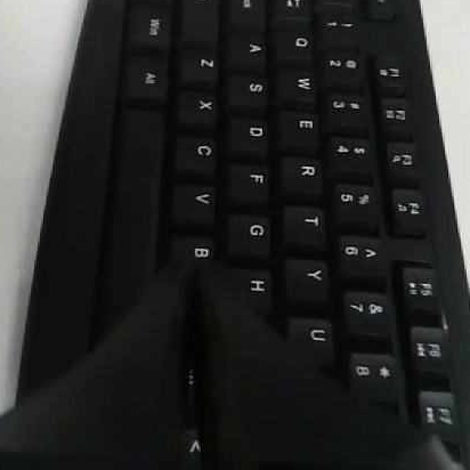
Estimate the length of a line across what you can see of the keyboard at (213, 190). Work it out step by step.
True size ≈ 14.6 cm
Endpoints: (54, 165), (456, 228)
Size in the image = √((456 − 54)² + (228 − 165)²) = 407 px
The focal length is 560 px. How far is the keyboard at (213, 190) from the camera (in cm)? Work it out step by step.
Depth = focal length × true size / size in the image = 560 × 14.6 / 407 = 20.1 cm
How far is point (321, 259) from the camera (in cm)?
19.1
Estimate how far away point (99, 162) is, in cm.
20.1
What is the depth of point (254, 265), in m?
0.19
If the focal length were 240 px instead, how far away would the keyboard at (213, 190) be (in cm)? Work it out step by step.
Depth = focal length × true size / size in the image = 240 × 14.6 / 407 = 8.6 cm
